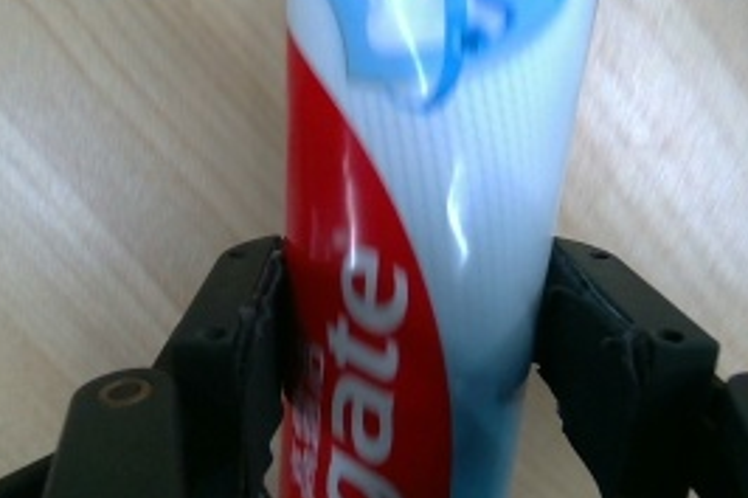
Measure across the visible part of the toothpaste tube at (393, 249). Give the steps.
Real size ≈ 3.4 cm
Opposite edges: (289, 248), (548, 251)
Apparent size = √((548 − 289)² + (251 − 248)²) = 259 px
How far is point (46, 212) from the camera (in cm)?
11.7
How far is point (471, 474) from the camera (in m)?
0.08
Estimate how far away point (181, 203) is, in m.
0.12
